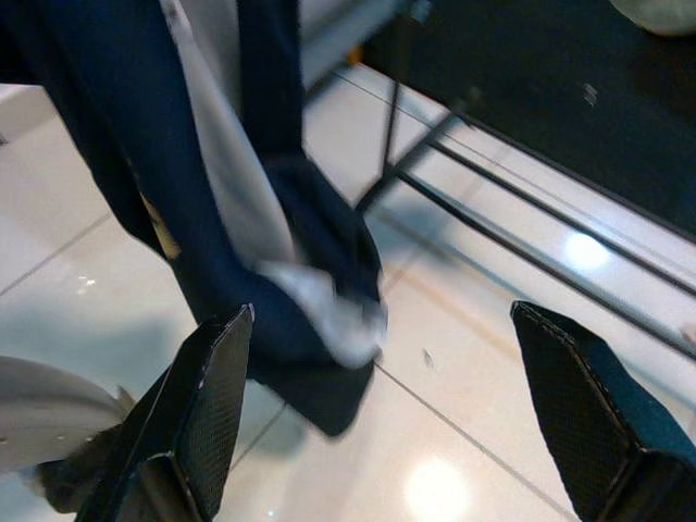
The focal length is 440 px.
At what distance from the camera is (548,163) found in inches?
36.36

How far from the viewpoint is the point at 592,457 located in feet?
0.24

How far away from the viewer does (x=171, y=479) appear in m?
0.07

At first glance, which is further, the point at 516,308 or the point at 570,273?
the point at 570,273

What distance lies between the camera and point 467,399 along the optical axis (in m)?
0.73

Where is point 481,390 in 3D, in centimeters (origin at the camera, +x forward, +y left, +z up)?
(73.2, -22.0, -22.7)

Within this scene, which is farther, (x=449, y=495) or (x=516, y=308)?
(x=449, y=495)

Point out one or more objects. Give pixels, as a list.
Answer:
- navy garment [262, 219]

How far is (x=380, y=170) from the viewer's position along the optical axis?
905 mm

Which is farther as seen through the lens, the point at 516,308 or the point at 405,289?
the point at 405,289

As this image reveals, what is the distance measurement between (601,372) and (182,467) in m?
0.07

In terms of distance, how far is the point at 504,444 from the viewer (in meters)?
0.69

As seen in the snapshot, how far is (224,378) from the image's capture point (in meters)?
0.09

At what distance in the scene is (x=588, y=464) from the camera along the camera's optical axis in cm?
7.6

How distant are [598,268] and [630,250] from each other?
0.07 metres

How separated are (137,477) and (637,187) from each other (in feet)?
3.43

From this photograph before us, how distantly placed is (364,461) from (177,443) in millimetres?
678

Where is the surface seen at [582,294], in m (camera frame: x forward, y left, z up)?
(0.790, -0.422, -0.069)
